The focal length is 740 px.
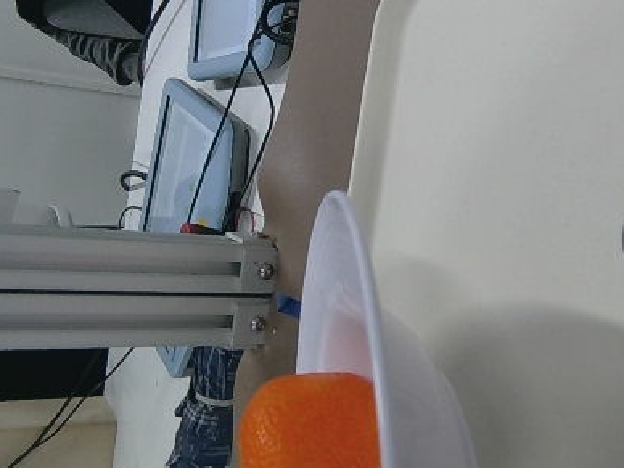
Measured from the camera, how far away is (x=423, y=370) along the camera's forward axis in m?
0.200

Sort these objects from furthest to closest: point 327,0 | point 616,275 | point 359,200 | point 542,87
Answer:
1. point 327,0
2. point 359,200
3. point 542,87
4. point 616,275

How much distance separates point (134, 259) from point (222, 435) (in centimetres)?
32.8

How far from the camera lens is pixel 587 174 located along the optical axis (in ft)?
0.845

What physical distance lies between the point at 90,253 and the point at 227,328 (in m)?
0.097

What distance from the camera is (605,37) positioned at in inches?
9.95

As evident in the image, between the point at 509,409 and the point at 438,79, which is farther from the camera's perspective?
the point at 438,79

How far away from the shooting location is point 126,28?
56.71 inches

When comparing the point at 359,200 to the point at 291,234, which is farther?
the point at 291,234

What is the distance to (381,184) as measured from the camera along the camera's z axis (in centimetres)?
36.6

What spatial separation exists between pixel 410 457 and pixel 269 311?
29.3 centimetres

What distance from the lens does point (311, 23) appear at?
443 mm

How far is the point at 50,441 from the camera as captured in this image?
108.2 cm

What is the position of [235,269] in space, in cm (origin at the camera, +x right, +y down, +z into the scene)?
(-4.6, 2.1, 45.2)

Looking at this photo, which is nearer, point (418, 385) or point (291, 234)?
point (418, 385)

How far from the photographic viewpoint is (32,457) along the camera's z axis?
1.074 metres

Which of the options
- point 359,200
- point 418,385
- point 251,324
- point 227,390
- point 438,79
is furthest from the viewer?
point 227,390

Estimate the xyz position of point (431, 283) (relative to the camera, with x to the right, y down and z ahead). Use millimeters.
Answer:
(53, 22, 329)

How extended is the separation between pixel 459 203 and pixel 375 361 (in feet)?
0.506

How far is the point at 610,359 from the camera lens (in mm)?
247

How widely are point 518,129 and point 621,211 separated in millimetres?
58

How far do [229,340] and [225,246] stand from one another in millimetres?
58

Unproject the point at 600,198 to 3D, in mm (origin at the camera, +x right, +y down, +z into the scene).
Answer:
(99, -12, 252)
